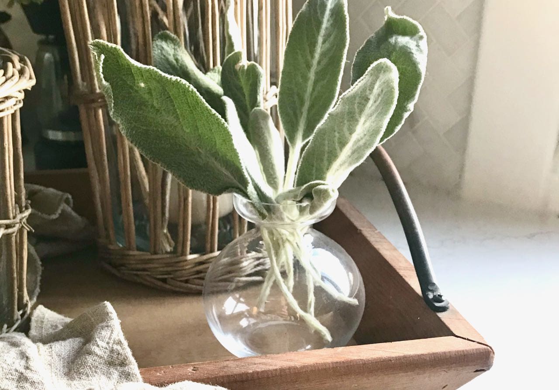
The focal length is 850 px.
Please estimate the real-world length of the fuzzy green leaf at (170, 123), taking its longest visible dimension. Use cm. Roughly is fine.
11 centimeters

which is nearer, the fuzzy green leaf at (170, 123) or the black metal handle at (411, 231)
the fuzzy green leaf

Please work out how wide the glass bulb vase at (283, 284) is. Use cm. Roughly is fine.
9 centimeters

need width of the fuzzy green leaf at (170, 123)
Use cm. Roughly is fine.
4 centimeters

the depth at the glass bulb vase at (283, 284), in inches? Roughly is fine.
19 inches

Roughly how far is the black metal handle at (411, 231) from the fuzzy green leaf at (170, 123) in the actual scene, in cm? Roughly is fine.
17 centimeters

